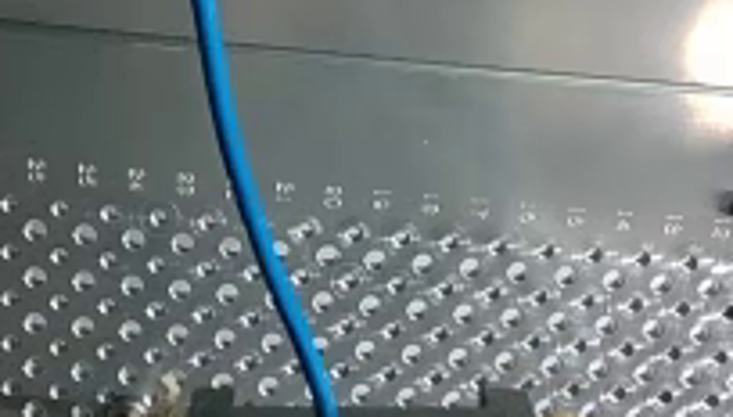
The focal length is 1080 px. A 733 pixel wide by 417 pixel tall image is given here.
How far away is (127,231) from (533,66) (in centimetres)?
17.6

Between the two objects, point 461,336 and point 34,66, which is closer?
point 34,66

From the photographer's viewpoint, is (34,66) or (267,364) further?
(267,364)

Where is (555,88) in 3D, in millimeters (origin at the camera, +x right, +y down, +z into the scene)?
(74, -47, 434)

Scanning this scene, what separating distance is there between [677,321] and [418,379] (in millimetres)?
111

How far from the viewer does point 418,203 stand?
0.443 metres

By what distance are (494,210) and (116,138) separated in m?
0.155

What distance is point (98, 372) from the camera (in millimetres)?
454

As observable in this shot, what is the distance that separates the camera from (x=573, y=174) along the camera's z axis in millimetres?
442

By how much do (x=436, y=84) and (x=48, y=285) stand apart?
7.04 inches

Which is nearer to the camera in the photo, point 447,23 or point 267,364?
point 447,23

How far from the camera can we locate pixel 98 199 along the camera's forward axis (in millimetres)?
438

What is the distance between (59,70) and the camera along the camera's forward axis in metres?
0.427

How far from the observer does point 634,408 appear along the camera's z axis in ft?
1.527

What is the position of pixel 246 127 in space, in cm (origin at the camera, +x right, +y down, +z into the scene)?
(-4.8, -3.2, 43.4)

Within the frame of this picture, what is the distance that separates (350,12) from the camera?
16.76 inches

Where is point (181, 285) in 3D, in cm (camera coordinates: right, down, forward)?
(-7.8, 3.2, 45.1)

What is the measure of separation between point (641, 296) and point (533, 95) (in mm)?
97

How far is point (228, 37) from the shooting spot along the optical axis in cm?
42.6

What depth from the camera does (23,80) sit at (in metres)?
0.428

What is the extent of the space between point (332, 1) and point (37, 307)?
174mm
